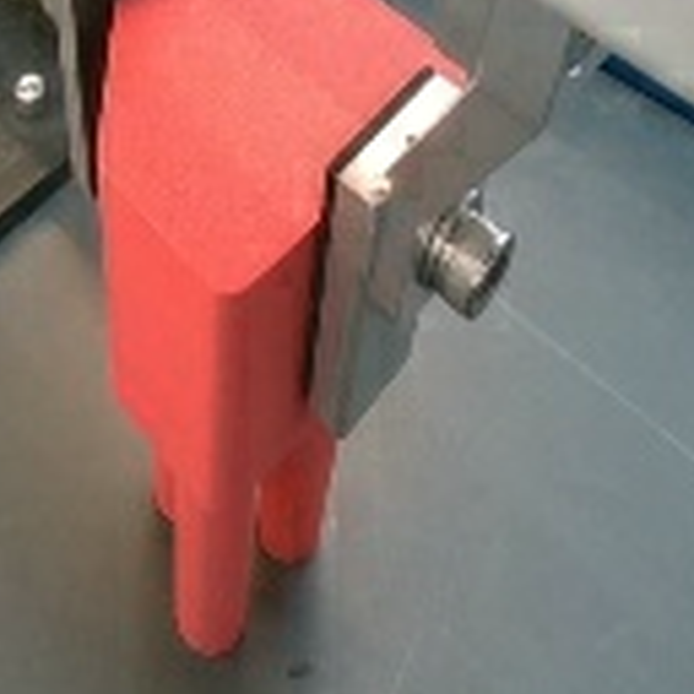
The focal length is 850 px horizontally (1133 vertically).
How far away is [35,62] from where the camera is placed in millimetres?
270

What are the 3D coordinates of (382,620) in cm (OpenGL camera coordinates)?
(0.8, -4.8, -19.8)

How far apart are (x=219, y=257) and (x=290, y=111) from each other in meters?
0.02

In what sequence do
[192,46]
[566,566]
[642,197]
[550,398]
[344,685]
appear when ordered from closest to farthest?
[192,46] < [344,685] < [566,566] < [550,398] < [642,197]

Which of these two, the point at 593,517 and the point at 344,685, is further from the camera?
the point at 593,517

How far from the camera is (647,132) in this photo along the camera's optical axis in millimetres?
299

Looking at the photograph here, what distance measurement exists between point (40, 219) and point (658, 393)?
17.8 cm

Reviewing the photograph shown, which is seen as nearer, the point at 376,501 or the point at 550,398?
the point at 376,501

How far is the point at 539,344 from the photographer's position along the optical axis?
0.810 feet

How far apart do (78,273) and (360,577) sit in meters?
0.10

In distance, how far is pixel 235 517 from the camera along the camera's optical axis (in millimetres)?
154

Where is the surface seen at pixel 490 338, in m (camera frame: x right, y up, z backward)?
(0.038, 0.001, -0.246)

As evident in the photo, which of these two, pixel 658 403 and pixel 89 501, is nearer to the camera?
pixel 89 501

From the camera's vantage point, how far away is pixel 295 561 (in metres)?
0.20

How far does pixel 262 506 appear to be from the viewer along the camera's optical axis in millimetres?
195

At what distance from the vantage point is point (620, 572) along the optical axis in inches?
8.44

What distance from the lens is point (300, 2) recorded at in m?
0.14

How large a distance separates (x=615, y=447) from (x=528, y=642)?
2.05 inches

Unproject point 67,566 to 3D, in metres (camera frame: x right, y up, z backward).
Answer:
(-0.066, -0.039, -0.192)

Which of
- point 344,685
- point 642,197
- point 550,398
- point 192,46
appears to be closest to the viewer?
point 192,46

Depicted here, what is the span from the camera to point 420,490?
217 millimetres

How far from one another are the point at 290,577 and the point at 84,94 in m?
0.10
